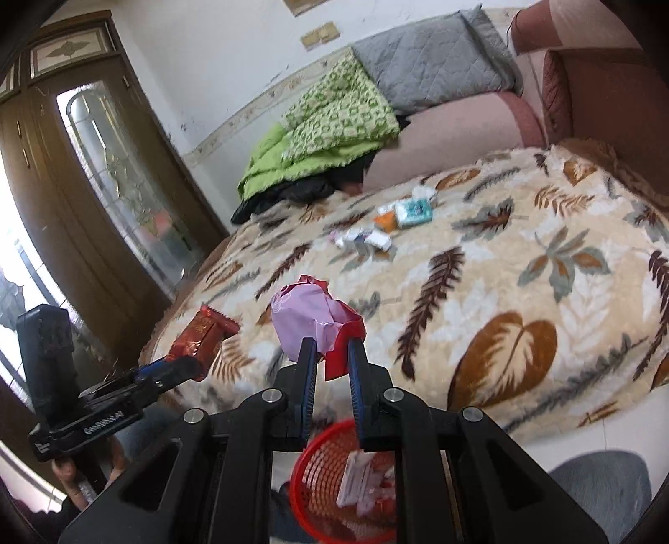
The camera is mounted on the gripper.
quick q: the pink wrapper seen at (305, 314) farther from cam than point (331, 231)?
Nope
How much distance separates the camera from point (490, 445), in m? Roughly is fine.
0.05 m
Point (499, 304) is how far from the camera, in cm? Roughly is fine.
27 cm
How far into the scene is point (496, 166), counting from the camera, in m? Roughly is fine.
0.57 m
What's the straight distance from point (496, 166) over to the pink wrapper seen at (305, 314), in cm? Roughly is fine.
73 cm
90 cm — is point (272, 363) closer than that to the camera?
Yep
